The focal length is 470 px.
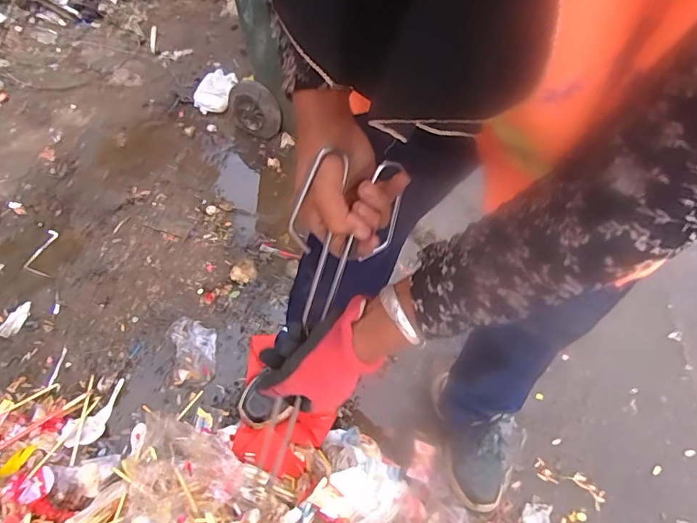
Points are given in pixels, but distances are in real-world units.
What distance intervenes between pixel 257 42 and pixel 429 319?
1.306m

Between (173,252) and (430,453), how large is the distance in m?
0.837

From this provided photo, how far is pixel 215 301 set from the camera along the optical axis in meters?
1.162

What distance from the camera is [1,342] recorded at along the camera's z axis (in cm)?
103.4

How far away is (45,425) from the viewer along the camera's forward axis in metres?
0.891

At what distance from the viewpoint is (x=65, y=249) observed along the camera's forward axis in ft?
4.150

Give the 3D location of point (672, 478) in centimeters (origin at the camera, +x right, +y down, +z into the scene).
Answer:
(65.6, 44.7, 99.8)

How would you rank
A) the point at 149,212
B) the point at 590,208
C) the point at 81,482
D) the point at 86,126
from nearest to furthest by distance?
the point at 590,208 → the point at 81,482 → the point at 149,212 → the point at 86,126

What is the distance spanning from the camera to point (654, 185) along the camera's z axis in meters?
0.253

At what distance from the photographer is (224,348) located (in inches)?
42.29

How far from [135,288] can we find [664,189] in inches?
45.98

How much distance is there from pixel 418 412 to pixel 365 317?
2.199 feet

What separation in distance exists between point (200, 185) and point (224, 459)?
0.918 m

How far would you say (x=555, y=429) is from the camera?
40.67 inches

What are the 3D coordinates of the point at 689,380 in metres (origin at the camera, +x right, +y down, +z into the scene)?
(0.776, 0.279, 1.147)

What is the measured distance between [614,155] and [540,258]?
6.6 cm

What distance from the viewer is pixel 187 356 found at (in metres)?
0.989

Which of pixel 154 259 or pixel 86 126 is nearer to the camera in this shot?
pixel 154 259

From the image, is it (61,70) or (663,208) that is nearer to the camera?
(663,208)

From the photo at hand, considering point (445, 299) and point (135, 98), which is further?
point (135, 98)

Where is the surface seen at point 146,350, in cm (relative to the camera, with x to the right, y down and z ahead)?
(-47.8, 21.1, 105.3)

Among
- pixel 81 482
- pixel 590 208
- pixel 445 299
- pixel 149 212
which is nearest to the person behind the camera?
pixel 590 208

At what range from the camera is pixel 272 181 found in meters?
1.494
